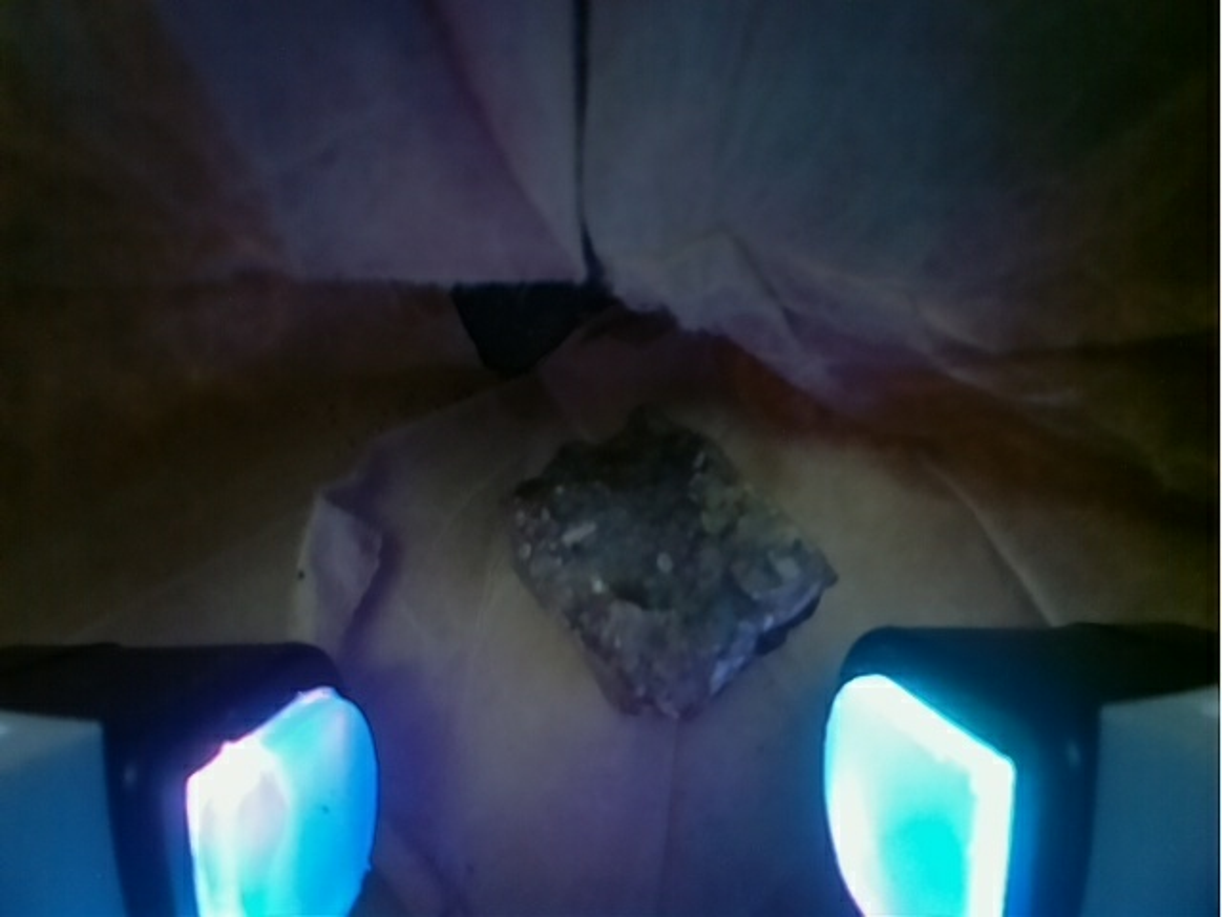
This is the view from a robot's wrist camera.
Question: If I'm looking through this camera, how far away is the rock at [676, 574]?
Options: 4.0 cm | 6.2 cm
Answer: 6.2 cm

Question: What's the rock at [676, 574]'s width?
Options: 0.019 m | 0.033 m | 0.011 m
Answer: 0.033 m

